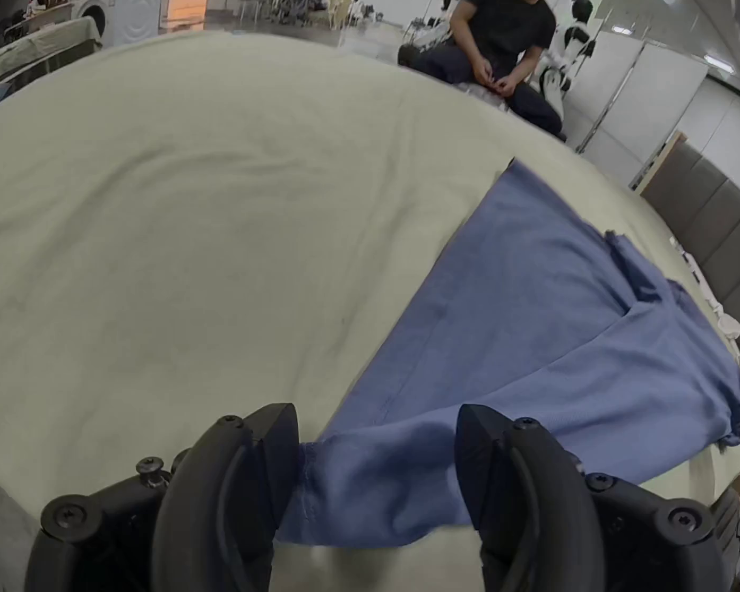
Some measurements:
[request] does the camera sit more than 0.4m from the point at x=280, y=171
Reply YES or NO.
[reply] NO
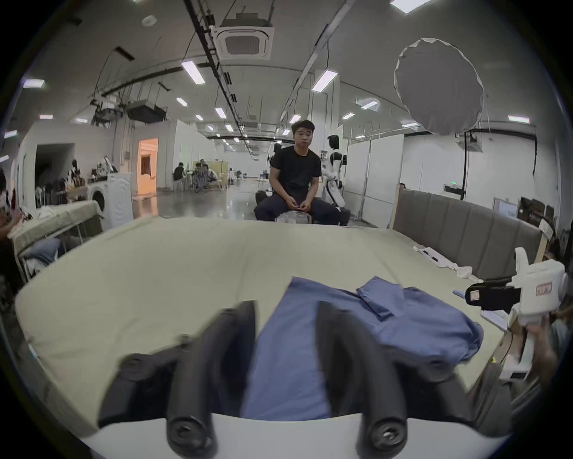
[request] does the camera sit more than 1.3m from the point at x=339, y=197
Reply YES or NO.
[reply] YES
